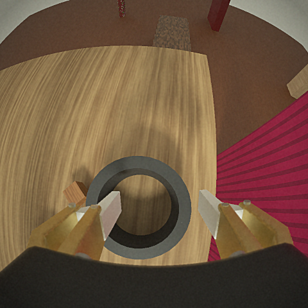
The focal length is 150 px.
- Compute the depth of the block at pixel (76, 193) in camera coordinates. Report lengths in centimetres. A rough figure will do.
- I'd say 15 centimetres.
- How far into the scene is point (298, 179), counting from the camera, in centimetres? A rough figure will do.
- About 29 centimetres from the camera.
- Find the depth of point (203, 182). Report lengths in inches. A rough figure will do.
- Its depth is about 7 inches.
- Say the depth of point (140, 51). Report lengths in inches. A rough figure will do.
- The camera is 10 inches from point (140, 51).
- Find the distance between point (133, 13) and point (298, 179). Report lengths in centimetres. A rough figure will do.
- I'd say 268 centimetres.
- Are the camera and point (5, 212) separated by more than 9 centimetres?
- yes
